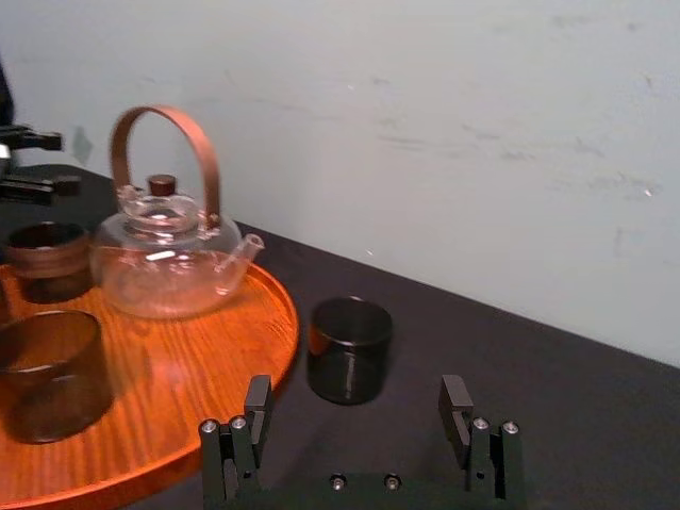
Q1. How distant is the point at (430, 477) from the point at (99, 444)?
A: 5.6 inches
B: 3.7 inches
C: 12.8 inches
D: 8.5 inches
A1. D

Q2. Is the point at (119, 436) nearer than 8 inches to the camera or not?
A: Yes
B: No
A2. B

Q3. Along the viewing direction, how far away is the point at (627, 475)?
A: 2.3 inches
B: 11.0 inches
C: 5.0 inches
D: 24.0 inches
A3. B

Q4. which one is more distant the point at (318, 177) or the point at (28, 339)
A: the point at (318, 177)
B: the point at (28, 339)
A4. A

